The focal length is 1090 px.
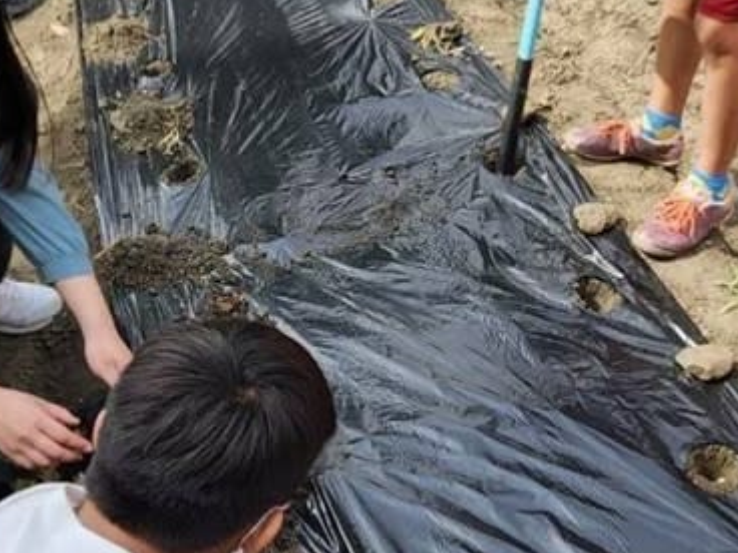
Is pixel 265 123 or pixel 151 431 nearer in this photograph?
pixel 151 431

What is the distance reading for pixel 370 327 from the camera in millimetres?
2565

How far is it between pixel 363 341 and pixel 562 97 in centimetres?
129

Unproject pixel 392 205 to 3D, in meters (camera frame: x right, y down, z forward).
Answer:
(0.07, -0.19, 2.90)

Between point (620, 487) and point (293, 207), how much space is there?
1196 millimetres

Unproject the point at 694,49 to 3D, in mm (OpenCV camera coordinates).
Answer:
(847, -590, 2760)

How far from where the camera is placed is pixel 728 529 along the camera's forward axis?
2.12 metres

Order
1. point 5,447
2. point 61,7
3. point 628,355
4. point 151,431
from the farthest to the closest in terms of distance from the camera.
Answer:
1. point 61,7
2. point 628,355
3. point 5,447
4. point 151,431

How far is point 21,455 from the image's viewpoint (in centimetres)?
202

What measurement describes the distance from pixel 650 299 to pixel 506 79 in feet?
3.28

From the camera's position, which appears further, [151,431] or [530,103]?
[530,103]

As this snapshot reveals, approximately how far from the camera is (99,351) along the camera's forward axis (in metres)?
2.22

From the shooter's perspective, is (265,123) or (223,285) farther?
(265,123)

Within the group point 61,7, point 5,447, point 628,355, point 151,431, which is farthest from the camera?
point 61,7

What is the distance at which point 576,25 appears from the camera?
374 cm

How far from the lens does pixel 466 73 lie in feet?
10.8

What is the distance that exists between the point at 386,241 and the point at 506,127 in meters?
0.48

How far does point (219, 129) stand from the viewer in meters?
3.18

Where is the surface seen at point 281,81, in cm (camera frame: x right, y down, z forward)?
(-25, -58, 332)

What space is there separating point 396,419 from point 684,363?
2.21 feet

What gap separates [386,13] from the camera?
3.52 meters

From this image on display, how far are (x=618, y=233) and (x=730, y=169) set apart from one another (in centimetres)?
47

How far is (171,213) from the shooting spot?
295 cm
